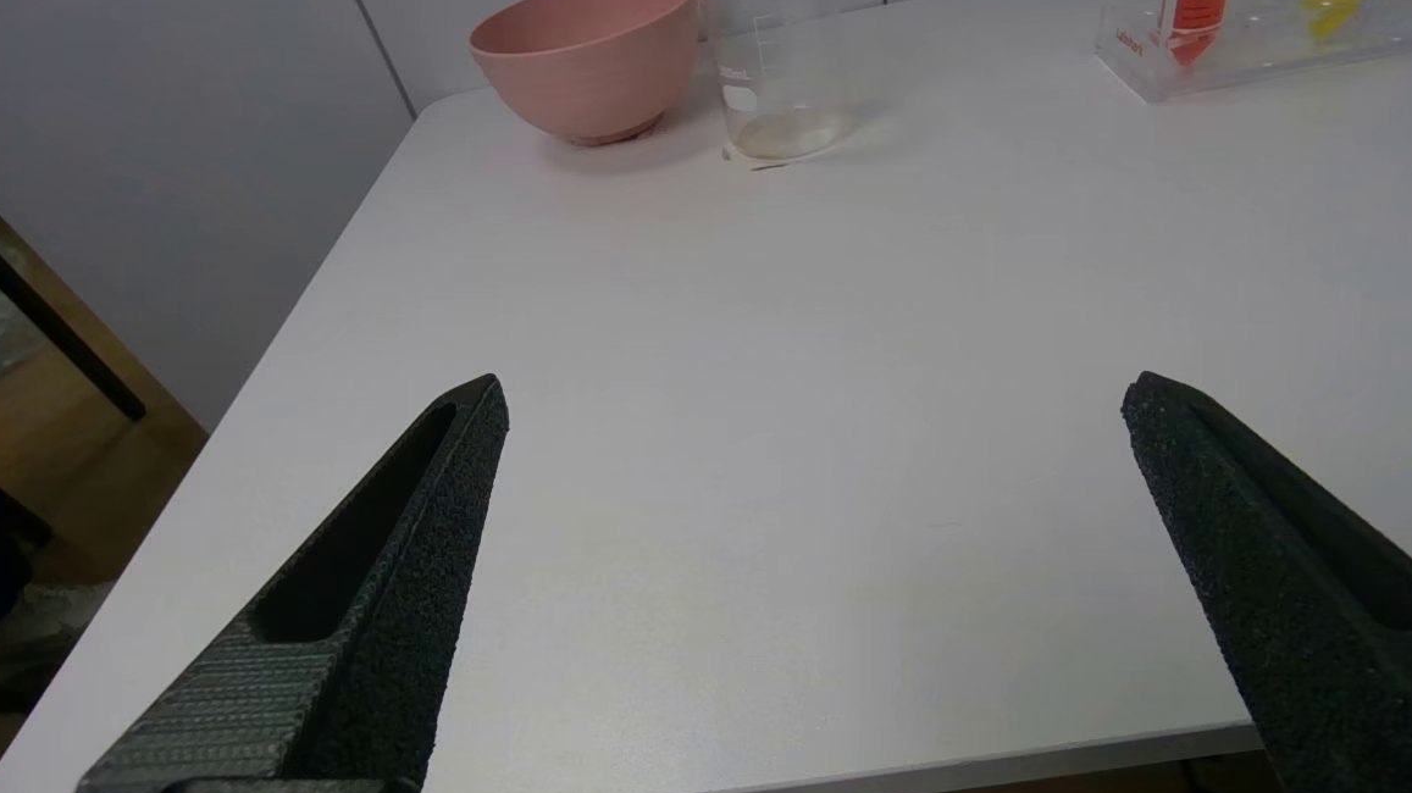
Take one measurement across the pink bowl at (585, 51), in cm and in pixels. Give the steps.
Actual size: about 12.8 cm
Edge pixels: (480, 66), (692, 66)
Size in the image = 692 - 480 = 212 px
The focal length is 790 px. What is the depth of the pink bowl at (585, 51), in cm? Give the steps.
Depth = focal length * actual size / size in the image = 790 * 12.8 / 212 = 47.7 cm
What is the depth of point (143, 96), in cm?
64.5
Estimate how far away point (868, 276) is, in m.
0.358
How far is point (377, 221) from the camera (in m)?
0.489
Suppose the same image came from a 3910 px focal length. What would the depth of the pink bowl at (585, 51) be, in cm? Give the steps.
Depth = focal length * actual size / size in the image = 3910 * 12.8 / 212 = 236.1 cm
